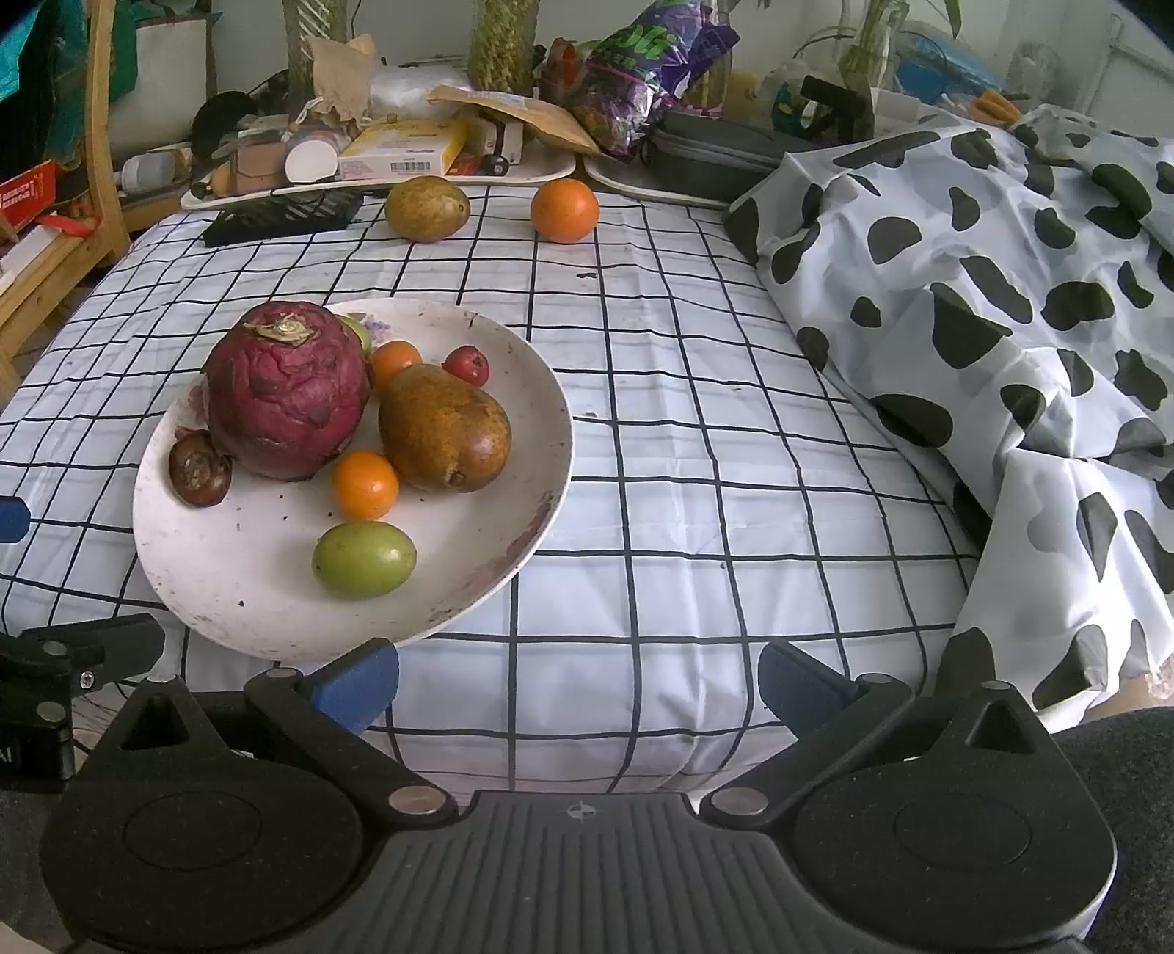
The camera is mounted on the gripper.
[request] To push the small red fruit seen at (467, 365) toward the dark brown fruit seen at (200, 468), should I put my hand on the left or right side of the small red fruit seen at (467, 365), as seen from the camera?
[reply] right
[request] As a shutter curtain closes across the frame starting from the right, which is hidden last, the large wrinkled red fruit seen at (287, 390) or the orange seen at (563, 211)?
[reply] the large wrinkled red fruit
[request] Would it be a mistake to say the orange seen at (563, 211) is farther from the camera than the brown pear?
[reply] no
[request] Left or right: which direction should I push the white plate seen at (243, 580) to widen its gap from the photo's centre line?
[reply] left
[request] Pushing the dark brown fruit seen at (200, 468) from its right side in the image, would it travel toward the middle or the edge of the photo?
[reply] the edge
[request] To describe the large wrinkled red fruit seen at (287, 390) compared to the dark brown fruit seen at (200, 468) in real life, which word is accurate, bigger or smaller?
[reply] bigger
